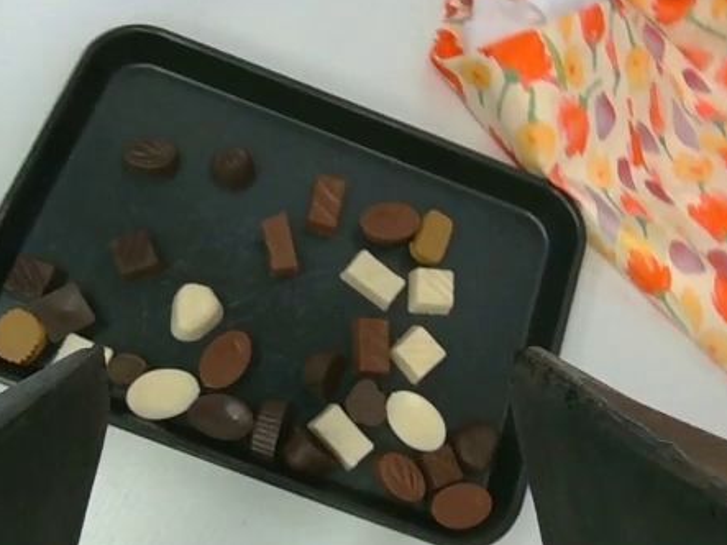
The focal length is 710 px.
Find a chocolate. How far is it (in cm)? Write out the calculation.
Position in the image: (224, 361)
Endpoints: (202, 382), (247, 337)
Size in pixels = sqrt((247 - 202)^2 + (382 - 337)^2) = 64 px
True size ≈ 3.7 cm
Distance = focal length * true size / size in pixels = 710 * 3.7 / 64 = 41.0 cm
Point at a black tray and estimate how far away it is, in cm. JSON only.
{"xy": [156, 86], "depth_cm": 46.8}
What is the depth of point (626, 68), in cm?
47.5
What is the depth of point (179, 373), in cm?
40.3
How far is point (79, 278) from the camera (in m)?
0.42
